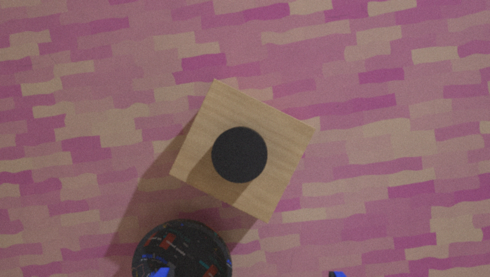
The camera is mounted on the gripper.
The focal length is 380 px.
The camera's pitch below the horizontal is 84°.
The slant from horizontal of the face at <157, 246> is 47°.
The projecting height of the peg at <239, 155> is 1.9 centimetres.
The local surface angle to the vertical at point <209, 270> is 89°.
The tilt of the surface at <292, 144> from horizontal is 0°.
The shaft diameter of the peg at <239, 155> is 5.1 centimetres.
